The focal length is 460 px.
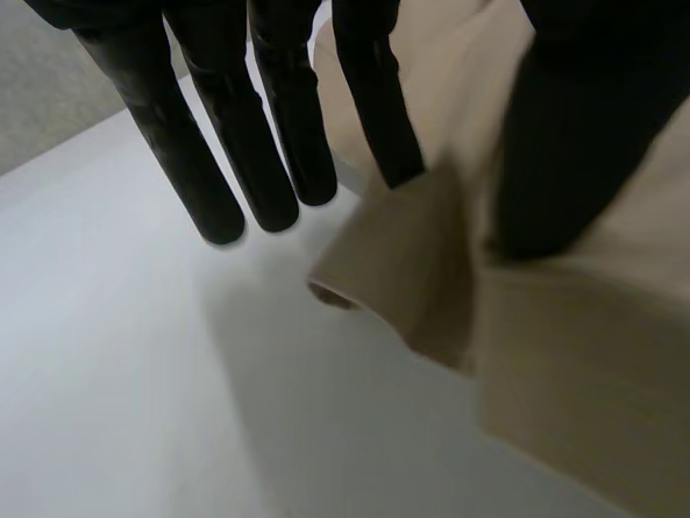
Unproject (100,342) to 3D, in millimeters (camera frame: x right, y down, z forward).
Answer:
(-106, 36, 199)

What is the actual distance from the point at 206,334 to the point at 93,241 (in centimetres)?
14.3

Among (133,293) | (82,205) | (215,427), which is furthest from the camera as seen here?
(82,205)

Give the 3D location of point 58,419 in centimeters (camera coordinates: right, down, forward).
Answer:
(-10.9, 6.1, 17.5)

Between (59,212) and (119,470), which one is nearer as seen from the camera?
(119,470)

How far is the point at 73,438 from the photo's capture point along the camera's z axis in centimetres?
16.4

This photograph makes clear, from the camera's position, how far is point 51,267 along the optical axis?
27.1 centimetres

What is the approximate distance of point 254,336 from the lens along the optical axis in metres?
0.171

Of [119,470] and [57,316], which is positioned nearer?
[119,470]

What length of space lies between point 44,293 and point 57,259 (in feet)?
0.111

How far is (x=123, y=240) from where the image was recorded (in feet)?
0.857

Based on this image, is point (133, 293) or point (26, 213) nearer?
point (133, 293)

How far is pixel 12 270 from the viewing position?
0.293 metres

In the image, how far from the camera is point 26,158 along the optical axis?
1.799 ft

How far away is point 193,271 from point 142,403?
68mm

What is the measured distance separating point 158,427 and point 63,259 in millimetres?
169

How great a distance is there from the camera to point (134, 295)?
0.216m

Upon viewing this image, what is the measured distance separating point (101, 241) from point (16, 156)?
0.383m

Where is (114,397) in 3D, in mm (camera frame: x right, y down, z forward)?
(-85, 51, 171)

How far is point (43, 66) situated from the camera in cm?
51.3

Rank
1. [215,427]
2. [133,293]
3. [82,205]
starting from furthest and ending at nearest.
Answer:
[82,205] > [133,293] > [215,427]

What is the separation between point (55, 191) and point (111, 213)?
0.129 meters

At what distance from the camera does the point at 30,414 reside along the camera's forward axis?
0.599 feet
